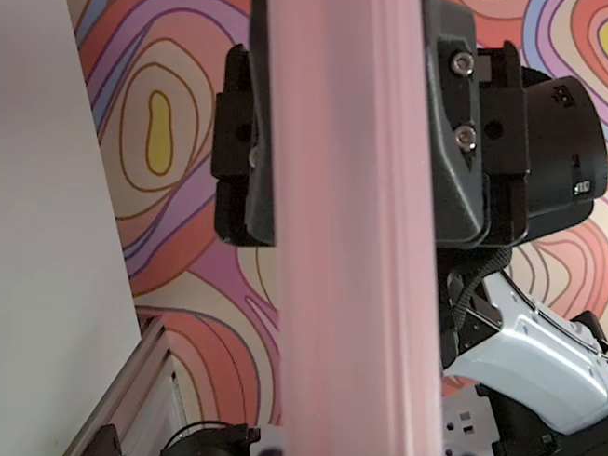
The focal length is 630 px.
Question: For the log: distance between the pink case at column 344, row 72 and the spot at pixel column 414, row 323?
A) 0.049 m
B) 0.085 m
C) 0.028 m
Answer: C

Question: Tell me the distance from the viewpoint to the spot at pixel column 320, row 417.
A) 0.018 m
B) 0.009 m
C) 0.073 m
D) 0.037 m
Answer: C

Question: I'd like to know how much farther the spot at pixel column 556, row 346 is than the pink case at column 344, row 72 from where the camera is.
A) 0.065 m
B) 0.141 m
C) 0.304 m
Answer: C

Question: Could you estimate how far the spot at pixel column 534, row 342 is from the camera?
A) 0.564 m
B) 0.353 m
Answer: B

Question: Please tell me the depth of the spot at pixel column 414, row 105 as seen from the camera.
A) 0.017 m
B) 0.034 m
C) 0.071 m
D) 0.008 m
Answer: C

